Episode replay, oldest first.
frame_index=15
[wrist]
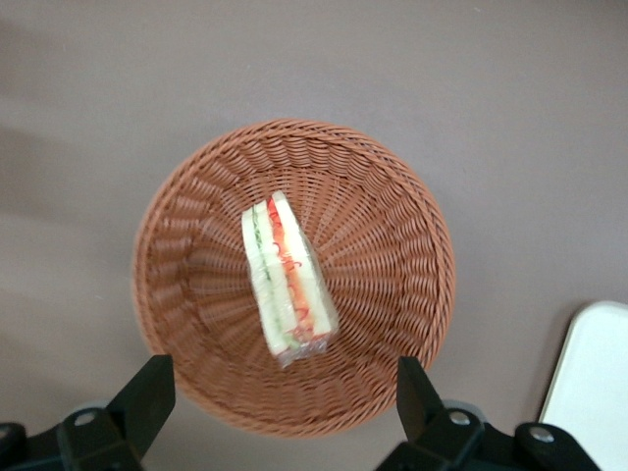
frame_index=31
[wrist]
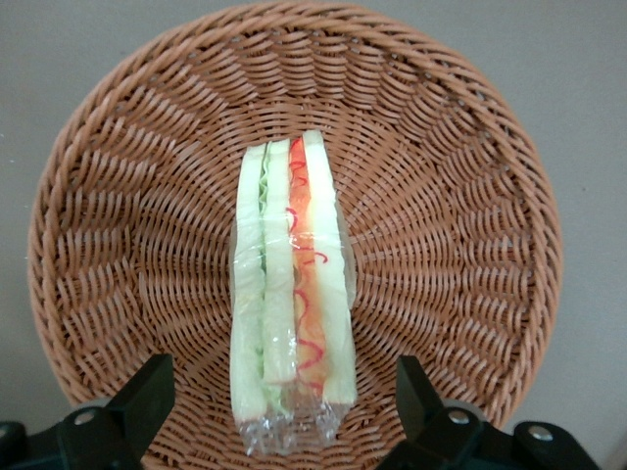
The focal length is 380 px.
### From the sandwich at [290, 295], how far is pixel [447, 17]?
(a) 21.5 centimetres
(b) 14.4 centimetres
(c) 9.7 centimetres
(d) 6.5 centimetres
(a)

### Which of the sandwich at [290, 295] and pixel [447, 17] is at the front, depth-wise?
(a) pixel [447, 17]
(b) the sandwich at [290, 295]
(b)

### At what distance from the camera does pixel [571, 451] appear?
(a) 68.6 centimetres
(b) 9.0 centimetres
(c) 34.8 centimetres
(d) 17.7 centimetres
(b)

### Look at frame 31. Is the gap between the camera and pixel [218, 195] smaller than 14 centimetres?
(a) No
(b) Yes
(a)

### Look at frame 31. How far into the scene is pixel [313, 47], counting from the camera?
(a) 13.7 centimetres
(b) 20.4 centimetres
(b)

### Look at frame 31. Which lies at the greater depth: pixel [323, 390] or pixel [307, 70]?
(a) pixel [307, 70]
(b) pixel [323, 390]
(a)

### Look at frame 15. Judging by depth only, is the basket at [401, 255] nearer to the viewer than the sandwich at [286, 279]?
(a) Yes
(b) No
(b)

